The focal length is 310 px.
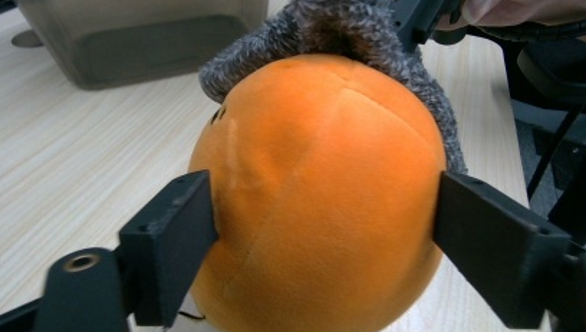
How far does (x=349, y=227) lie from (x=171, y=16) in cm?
26.9

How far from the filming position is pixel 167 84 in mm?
307

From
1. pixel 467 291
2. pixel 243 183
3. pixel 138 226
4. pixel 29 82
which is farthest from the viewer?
pixel 29 82

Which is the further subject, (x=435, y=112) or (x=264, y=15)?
(x=264, y=15)

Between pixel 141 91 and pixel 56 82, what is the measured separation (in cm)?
8.5

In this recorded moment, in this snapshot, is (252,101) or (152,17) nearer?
(252,101)

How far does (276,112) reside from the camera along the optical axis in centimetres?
8.3

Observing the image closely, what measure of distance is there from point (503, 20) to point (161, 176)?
0.27 meters

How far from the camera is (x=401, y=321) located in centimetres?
17.3

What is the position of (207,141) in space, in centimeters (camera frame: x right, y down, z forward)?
(-2.7, -0.8, 9.7)

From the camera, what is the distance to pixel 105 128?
261 millimetres

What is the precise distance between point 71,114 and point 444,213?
0.30m

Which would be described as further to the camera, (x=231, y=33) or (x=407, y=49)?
(x=231, y=33)

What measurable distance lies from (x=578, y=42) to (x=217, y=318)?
0.39 meters

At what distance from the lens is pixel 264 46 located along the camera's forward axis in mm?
122

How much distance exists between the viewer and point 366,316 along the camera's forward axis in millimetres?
85

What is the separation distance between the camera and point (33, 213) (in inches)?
8.09

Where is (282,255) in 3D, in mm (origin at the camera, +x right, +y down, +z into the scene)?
(-3, 23, 80)

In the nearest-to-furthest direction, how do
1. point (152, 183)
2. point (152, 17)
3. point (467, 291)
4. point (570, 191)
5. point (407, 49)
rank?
point (407, 49) < point (467, 291) < point (152, 183) < point (152, 17) < point (570, 191)

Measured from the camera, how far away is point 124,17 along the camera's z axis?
256mm

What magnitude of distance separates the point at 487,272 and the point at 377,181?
0.03 meters

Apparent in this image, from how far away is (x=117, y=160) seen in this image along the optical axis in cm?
23.9

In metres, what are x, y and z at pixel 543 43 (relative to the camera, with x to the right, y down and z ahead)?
(0.239, -0.116, 0.293)
